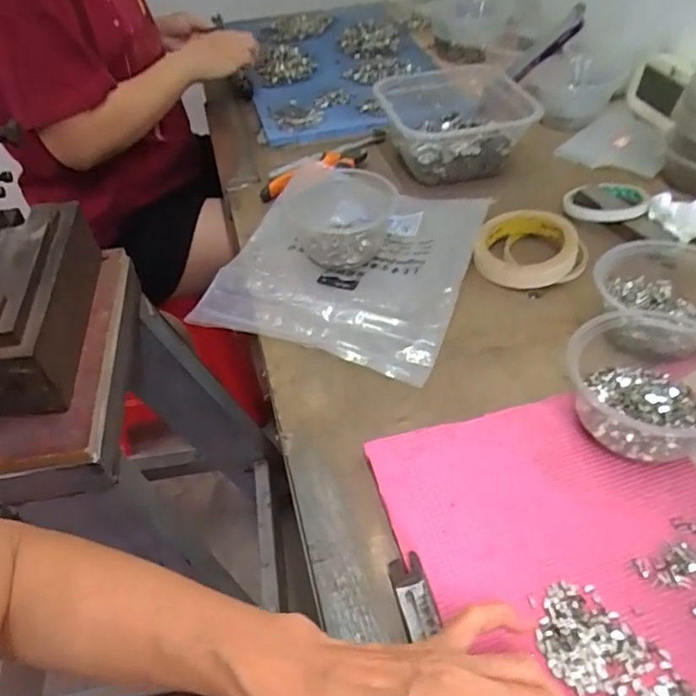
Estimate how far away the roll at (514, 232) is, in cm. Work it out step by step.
Endpoints: (473, 250), (579, 250)
True size ≈ 10.6 cm
Size in pixels = 579 − 473 = 106 px
Focal length ≈ 570 px
Depth = focal length × true size ÷ size in pixels = 570 × 10.6 ÷ 106 = 57.0 cm
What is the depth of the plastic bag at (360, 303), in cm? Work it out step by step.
Endpoints: (216, 274), (444, 338)
True size ≈ 24.2 cm
Size in pixels = √((444 − 216)² + (338 − 274)²) = 237 px
Depth = focal length × true size ÷ size in pixels = 570 × 24.2 ÷ 237 = 58.2 cm
